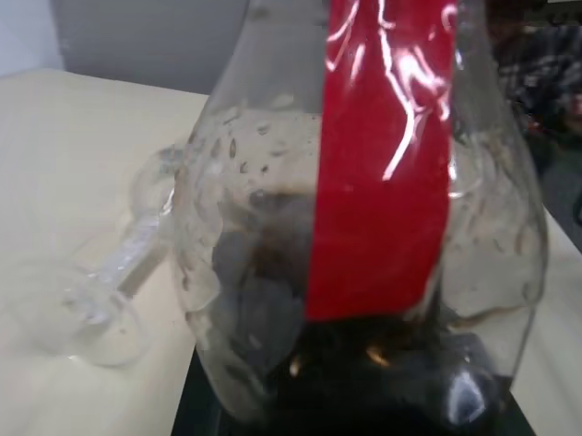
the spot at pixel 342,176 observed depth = 74 mm.
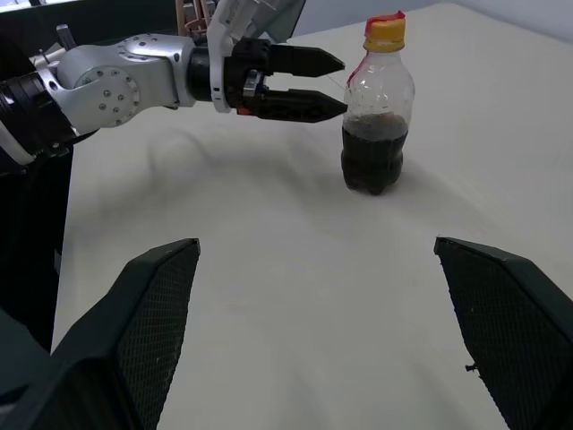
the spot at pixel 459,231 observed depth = 306 mm.
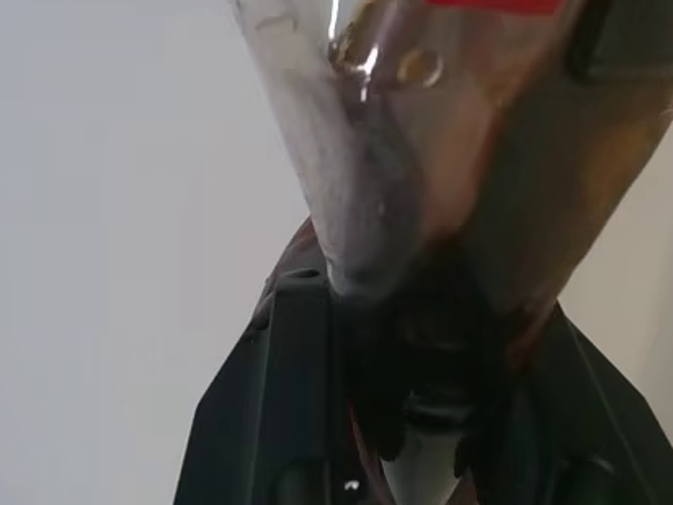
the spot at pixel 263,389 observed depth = 64 mm.
